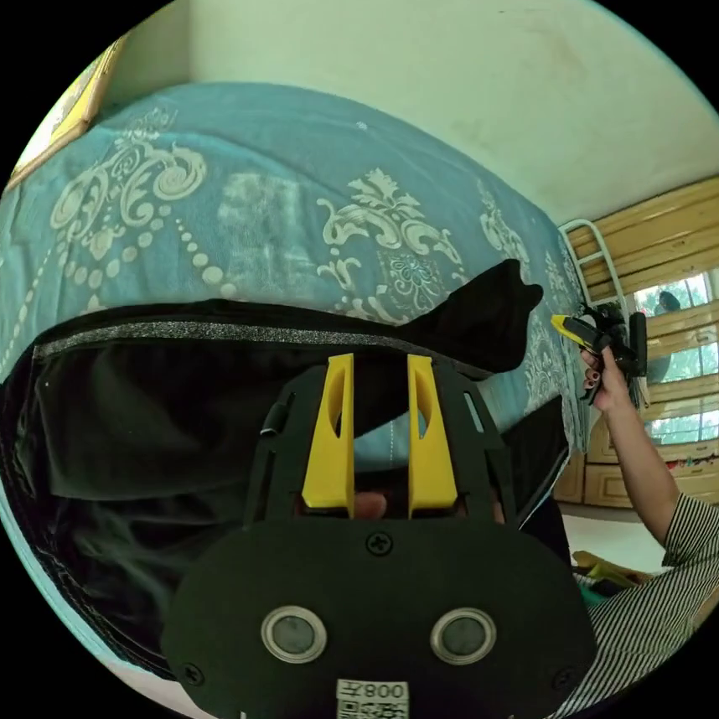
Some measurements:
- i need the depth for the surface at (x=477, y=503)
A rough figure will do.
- 6 centimetres
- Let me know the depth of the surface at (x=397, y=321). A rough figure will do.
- 24 centimetres
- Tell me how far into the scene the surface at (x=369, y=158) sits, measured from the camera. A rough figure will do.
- 27 centimetres
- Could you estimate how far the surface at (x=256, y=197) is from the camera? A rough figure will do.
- 19 centimetres
